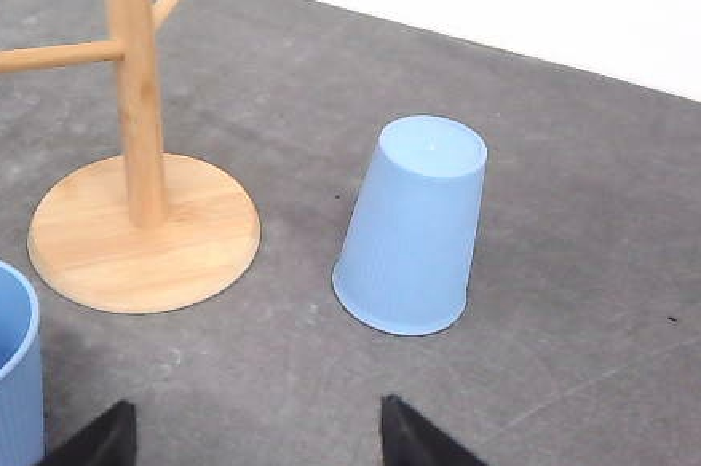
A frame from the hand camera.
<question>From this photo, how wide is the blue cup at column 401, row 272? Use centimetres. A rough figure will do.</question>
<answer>Around 7 cm.</answer>
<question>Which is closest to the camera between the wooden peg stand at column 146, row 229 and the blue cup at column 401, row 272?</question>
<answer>The blue cup.</answer>
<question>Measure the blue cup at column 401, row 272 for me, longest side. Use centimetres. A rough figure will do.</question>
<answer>Around 13 cm.</answer>
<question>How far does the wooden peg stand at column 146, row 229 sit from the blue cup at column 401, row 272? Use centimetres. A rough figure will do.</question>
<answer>Around 17 cm.</answer>
